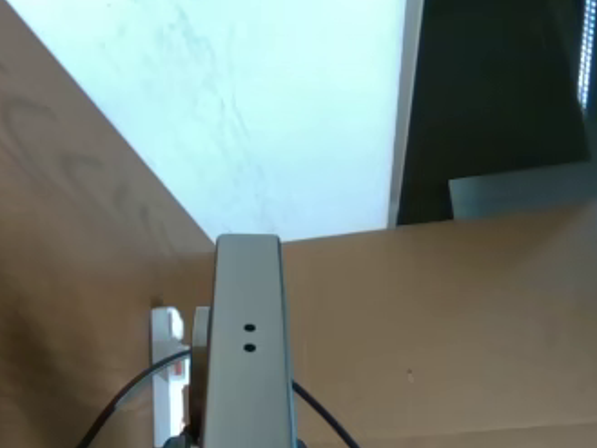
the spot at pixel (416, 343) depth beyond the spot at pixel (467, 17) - 18.2 inches.
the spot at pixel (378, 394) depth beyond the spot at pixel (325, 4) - 20.8 inches.
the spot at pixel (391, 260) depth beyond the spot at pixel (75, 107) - 21.9 inches.
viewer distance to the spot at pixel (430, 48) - 28.0 inches.
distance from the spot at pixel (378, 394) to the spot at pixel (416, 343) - 4.8 inches.
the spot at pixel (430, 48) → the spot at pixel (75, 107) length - 16.2 inches.
